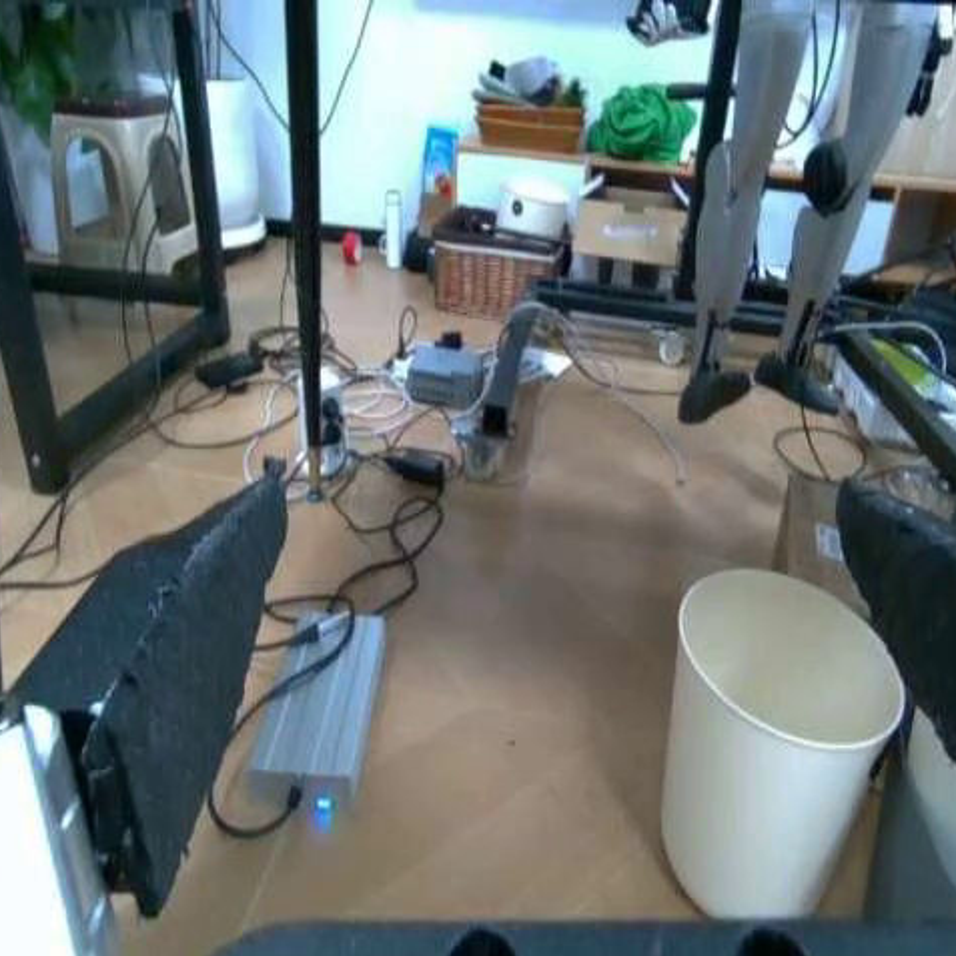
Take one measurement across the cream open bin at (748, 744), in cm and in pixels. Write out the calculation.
True span ≈ 20.5 cm
Edge pixels: (668, 737), (880, 757)
Span in the image = √((880 − 668)² + (757 − 737)²) = 213 px
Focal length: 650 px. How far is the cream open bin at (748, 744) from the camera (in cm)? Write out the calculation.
Depth = focal length × true span / span in the image = 650 × 20.5 / 213 = 62.6 cm
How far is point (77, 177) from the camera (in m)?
2.161
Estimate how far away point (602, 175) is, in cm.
230.3
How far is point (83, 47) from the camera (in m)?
2.331
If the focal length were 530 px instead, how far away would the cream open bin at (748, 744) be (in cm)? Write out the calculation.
Depth = focal length × true span / span in the image = 530 × 20.5 / 213 = 51.0 cm
